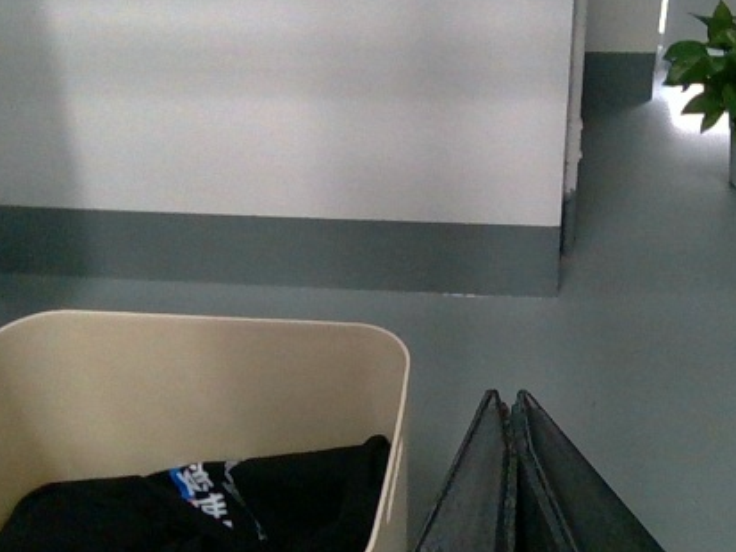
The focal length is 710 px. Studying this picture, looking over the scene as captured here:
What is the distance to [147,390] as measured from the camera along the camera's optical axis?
673 mm

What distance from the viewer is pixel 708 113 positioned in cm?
119.8

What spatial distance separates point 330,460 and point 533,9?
545 millimetres

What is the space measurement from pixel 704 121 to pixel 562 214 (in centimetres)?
47.1

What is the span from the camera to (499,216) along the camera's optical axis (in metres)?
0.963

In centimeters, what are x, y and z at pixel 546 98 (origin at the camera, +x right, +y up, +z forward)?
(22.0, 21.9, 85.4)

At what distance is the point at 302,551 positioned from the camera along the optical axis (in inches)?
21.33

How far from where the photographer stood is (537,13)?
79.7 centimetres

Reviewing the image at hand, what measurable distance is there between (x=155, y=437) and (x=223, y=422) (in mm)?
75

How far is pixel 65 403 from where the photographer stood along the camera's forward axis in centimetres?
67.9

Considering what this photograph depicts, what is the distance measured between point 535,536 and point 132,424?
0.673 meters

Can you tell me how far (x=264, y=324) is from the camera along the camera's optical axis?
24.01 inches

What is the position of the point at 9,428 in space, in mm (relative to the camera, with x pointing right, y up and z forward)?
(-306, -131, 642)

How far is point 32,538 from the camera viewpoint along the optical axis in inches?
24.25

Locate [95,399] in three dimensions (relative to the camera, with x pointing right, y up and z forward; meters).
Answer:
(-0.250, -0.114, 0.684)

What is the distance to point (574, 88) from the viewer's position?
0.881 metres

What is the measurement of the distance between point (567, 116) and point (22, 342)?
0.648 meters
